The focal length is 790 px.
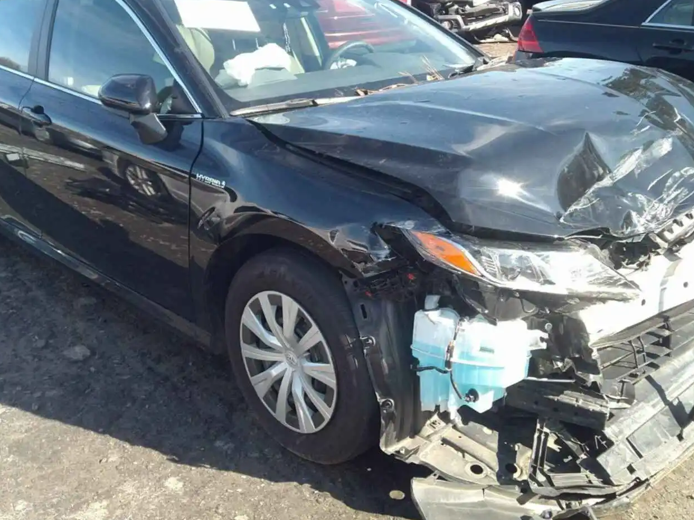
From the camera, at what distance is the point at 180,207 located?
3.16 meters

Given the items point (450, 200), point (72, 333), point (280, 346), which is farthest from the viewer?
point (72, 333)

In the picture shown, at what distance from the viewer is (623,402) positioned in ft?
8.21

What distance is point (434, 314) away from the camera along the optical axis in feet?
7.91

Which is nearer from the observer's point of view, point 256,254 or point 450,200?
point 450,200

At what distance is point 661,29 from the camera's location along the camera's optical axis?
5526 millimetres

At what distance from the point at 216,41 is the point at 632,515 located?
251cm

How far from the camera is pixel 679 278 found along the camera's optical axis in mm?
2816

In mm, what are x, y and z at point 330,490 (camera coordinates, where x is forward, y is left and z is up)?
(2929, 58, -837)

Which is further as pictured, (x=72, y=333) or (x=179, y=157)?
(x=72, y=333)

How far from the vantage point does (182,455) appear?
3180 millimetres

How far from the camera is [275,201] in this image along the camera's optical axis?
2.76 metres

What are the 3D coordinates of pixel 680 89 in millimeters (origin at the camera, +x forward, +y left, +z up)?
(3345, -1450, 743)

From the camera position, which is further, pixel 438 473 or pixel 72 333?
pixel 72 333

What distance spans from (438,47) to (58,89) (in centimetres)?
193

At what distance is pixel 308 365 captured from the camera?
9.27 feet

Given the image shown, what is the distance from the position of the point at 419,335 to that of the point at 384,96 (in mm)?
1191

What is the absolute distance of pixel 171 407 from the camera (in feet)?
11.4

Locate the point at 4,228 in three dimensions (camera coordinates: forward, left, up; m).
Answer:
(4.66, 2.02, 0.19)

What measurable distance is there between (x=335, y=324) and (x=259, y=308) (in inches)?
17.0

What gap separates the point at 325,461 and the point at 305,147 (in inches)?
45.0

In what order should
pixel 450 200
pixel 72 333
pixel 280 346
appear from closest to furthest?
pixel 450 200
pixel 280 346
pixel 72 333

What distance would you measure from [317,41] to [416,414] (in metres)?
1.94
